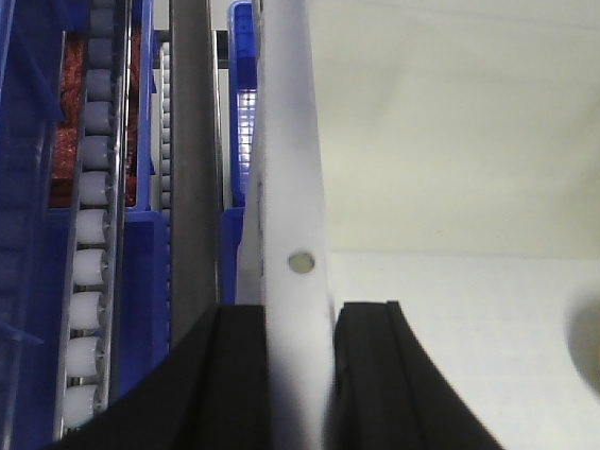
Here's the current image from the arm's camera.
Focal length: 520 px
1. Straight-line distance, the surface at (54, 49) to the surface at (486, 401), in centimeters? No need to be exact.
45 centimeters.
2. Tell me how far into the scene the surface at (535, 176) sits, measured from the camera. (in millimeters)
312 millimeters.
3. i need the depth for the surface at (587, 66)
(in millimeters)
246 millimeters.
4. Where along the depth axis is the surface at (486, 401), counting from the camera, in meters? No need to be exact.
0.33 meters.
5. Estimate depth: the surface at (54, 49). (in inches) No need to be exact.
18 inches.
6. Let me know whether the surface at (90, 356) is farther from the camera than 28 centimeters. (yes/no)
Yes.
